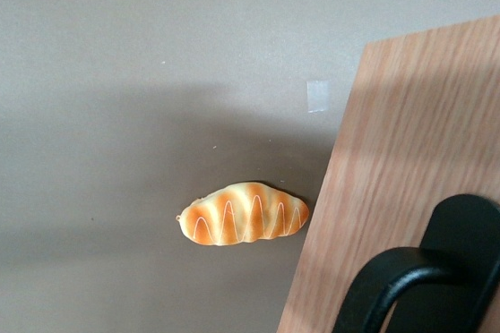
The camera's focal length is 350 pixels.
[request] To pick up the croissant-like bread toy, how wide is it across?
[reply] It's about 0.06 metres across.
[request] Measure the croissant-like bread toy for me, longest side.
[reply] Somewhere around 0.13 metres.
